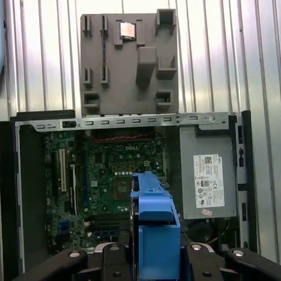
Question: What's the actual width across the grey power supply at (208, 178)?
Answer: About 7.8 cm

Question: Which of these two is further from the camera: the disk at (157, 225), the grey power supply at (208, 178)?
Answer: The grey power supply

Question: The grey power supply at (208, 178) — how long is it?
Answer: About 11.9 cm

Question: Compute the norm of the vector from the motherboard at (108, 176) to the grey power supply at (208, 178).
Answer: About 21.3 cm

